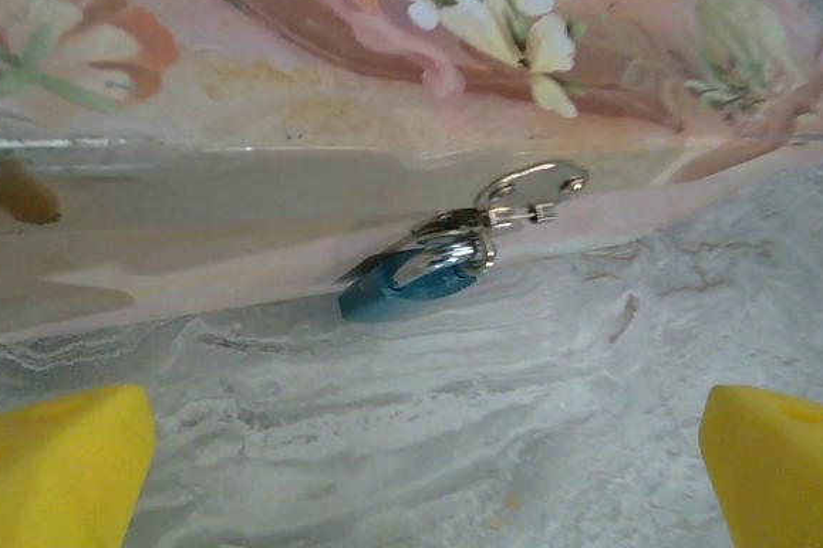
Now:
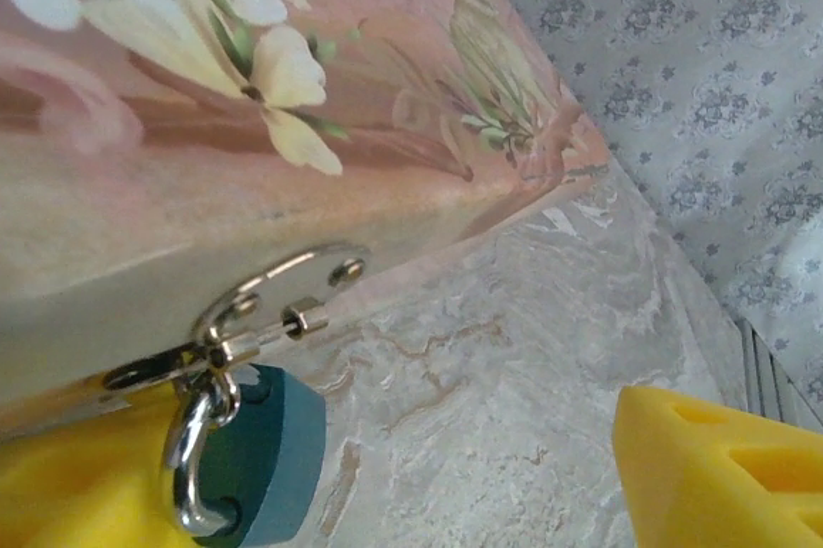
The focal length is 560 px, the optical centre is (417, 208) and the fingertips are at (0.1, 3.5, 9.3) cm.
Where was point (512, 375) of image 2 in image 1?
[773, 292]
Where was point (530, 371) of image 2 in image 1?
[793, 294]
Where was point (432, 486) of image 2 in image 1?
[690, 344]
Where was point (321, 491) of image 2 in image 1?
[609, 316]
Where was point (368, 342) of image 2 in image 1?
[651, 233]
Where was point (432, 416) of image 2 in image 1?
[696, 298]
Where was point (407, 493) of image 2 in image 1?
[670, 341]
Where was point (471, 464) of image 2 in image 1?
[724, 342]
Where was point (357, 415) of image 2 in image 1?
[638, 278]
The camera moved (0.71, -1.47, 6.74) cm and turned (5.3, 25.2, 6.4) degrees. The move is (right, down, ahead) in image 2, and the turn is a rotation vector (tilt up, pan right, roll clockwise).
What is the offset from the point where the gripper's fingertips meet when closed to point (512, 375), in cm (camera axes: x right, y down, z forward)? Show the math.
Match in image 1: (773, 292)
Lens distortion: small
Corrected for the turn = (773, 292) rotated by (-5.3, -25.2, -6.4) degrees = (499, 307)
Parallax in y = 307 - 375 = -68 px
Pixels from centre = 307 - 208 = 99 px
Depth = (focal length · move down - pixels from centre · move ahead) / parallax = (560 · (-1.47) - 99 · 6.74) / (-68) = (-823.2 - 667.26) / (-68) = -1490.46 / (-68) = 21.9 cm
Right of the camera = (x - centre x) · depth / focal length = (512 - 417) · 21.9 / 560 = 3.7 cm
Down from the camera = (y - centre y) · depth / focal length = (375 - 208) · 21.9 / 560 = 6.5 cm
From the fingertips = (right, down, depth) - fingertips = (3.7, 6.5, 21.9) - (0.1, 3.5, 9.3) = (3.6, 3.0, 12.6) cm
If I closed now, would that point be between the fingertips? no
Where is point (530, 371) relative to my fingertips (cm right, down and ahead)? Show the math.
Match in image 1: (793, 294)
Lens distortion: small
Corrected for the turn = (793, 294) rotated by (-5.3, -25.2, -6.4) degrees = (514, 306)
Parallax in y = 306 - 371 = -65 px
Pixels from centre = 306 - 208 = 98 px
Depth = (focal length · move down - pixels from centre · move ahead) / parallax = (560 · (-1.47) - 98 · 6.74) / (-65) = (-823.2 - 660.52) / (-65) = -1483.72 / (-65) = 22.8 cm
Right of the camera = (x - centre x) · depth / focal length = (530 - 417) · 22.8 / 560 = 4.6 cm
Down from the camera = (y - centre y) · depth / focal length = (371 - 208) · 22.8 / 560 = 6.6 cm
From the fingertips = (right, down, depth) - fingertips = (4.6, 6.6, 22.8) - (0.1, 3.5, 9.3) = (4.5, 3.1, 13.5) cm
If I closed now, would that point be between the fingertips? no
